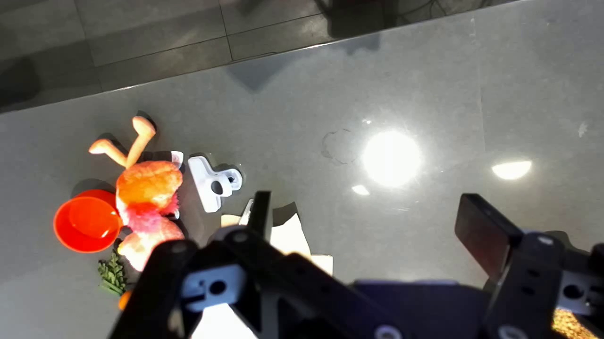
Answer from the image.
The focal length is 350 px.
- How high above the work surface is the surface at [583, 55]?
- It's 0.0 cm up.
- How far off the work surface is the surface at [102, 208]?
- It's 2.0 cm up.
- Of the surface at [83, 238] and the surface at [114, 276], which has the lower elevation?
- The surface at [114, 276] is lower.
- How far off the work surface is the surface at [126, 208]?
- Its height is 7.5 cm.
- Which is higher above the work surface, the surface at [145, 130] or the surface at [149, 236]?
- The surface at [149, 236] is higher.
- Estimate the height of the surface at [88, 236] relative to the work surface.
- Its height is 3.1 cm.
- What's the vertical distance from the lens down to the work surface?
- It's 48.7 cm up.
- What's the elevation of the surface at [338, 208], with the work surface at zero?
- Its height is 0.0 cm.
